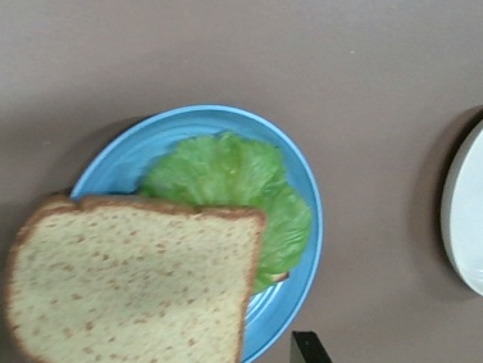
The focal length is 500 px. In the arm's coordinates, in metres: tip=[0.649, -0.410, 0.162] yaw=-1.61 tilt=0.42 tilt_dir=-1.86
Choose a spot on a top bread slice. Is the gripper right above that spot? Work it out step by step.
Top bread slice: pixel (128, 289)
Going straight down, the gripper lands at: (66, 224)
Gap right in the image ≈ 0.033 m
Gap up in the image ≈ -0.043 m
Image right, in the arm's axes = (cos(yaw), sin(yaw)) = (cos(-1.61), sin(-1.61)) = (-0.039, -0.999)
Image up, in the arm's axes = (-sin(yaw), cos(yaw)) = (0.999, -0.039)
Move = gap right * image right + gap up * image up = 0.033 * (-0.039, -0.999) + (-0.043) * (0.999, -0.039) = (-0.044, -0.031) m
Target = tip + move = (0.649, -0.410) + (-0.044, -0.031) = (0.605, -0.441) m
Distance to move = sqrt((-0.044)^2 + (-0.031)^2) = 0.054 m
Lined up (within 0.02 m)? 0.054 >= 0.02, so no
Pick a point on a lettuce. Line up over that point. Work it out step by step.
Lettuce: pixel (226, 168)
Going straight down, the gripper lands at: (66, 224)
Gap right in the image ≈ 0.111 m
Gap up in the image ≈ 0.018 m
Image right, in the arm's axes = (cos(yaw), sin(yaw)) = (cos(-1.61), sin(-1.61)) = (-0.039, -0.999)
Image up, in the arm's axes = (-sin(yaw), cos(yaw)) = (0.999, -0.039)
Move = gap right * image right + gap up * image up = 0.111 * (-0.039, -0.999) + 0.018 * (0.999, -0.039) = (0.014, -0.112) m
Target = tip + move = (0.649, -0.410) + (0.014, -0.112) = (0.663, -0.522) m
Distance to move = sqrt(0.014^2 + (-0.112)^2) = 0.113 m
Lined up before the move (within 0.02 m)? 0.113 >= 0.02, so no
